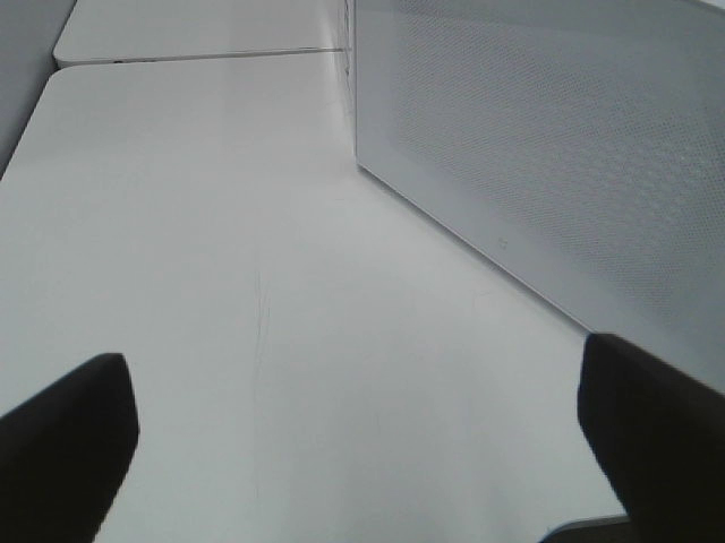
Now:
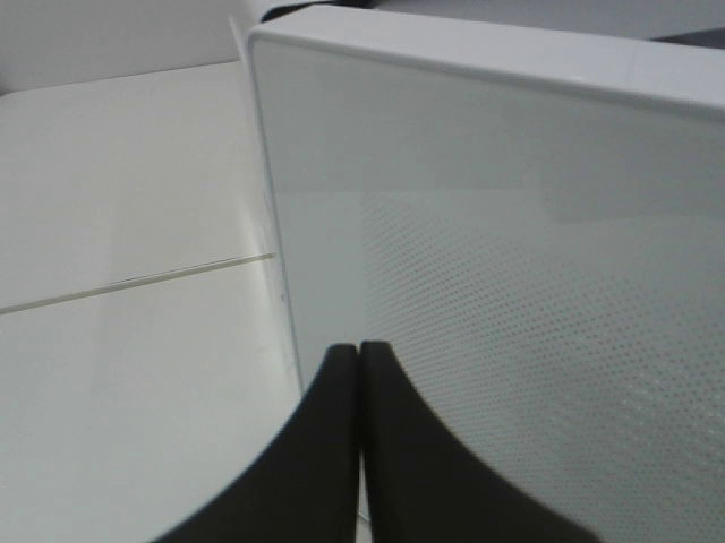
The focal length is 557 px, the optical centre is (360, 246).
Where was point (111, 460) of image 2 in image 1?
[239, 144]
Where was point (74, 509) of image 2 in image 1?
[220, 162]
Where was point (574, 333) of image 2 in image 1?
[472, 39]
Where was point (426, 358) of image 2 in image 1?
[416, 64]
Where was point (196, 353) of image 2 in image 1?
[287, 100]
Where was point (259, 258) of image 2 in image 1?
[332, 50]
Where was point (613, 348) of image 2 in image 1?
[483, 44]
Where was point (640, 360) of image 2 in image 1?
[492, 48]
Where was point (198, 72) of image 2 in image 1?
out of view
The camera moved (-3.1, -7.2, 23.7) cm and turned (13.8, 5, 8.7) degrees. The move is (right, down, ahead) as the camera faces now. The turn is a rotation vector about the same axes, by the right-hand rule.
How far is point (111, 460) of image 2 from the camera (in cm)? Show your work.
Same point in image 1: (239, 144)
Lens distortion: small
Corrected for the turn = (239, 144) rotated by (-13.8, -5, -8.7) degrees = (184, 302)
Parallax in y = 302 - 460 = -158 px
Pixels from centre = 302 - 246 = 56 px
Depth = (focal length * move down - pixels from centre * move ahead) / parallax = (557 * (-7.2) - 56 * 23.7) / (-158) = (-4010.4 - 1327.2) / (-158) = -5337.6 / (-158) = 33.8 cm
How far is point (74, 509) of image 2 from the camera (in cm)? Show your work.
Same point in image 1: (220, 162)
Lens distortion: small
Corrected for the turn = (220, 162) rotated by (-13.8, -5, -8.7) degrees = (166, 323)
Parallax in y = 323 - 509 = -186 px
Pixels from centre = 323 - 246 = 77 px
Depth = (focal length * move down - pixels from centre * move ahead) / parallax = (557 * (-7.2) - 77 * 23.7) / (-186) = (-4010.4 - 1824.9) / (-186) = -5835.3 / (-186) = 31.4 cm
